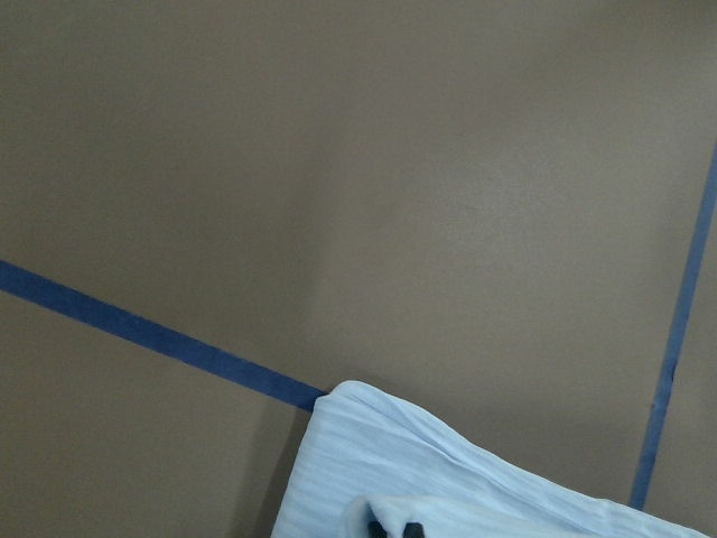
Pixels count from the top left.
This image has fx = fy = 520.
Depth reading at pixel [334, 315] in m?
approx. 0.223 meters

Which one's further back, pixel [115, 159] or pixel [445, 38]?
pixel [445, 38]

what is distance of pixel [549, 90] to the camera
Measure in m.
approx. 0.270 meters

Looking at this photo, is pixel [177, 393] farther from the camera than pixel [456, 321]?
nope

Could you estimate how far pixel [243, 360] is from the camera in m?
approx. 0.209 meters

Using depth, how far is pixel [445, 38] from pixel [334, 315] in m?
approx. 0.148 meters

